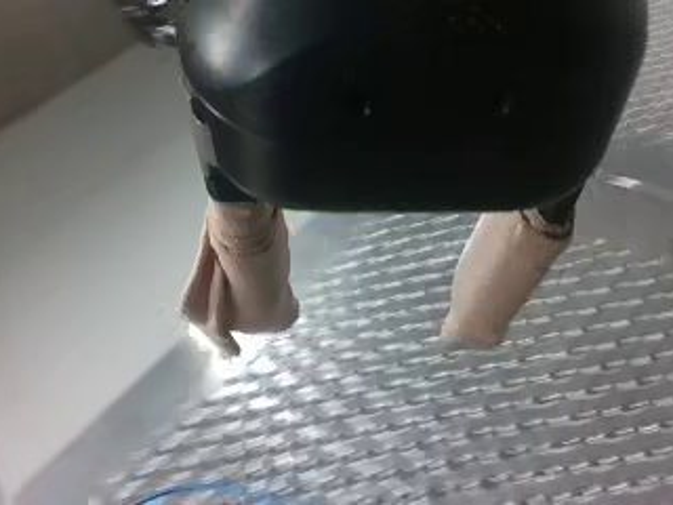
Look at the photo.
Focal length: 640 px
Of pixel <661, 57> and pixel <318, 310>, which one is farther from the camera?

pixel <661, 57>

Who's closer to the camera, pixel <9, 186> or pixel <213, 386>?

pixel <213, 386>

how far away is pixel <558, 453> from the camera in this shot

33 centimetres

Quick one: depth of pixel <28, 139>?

73 centimetres

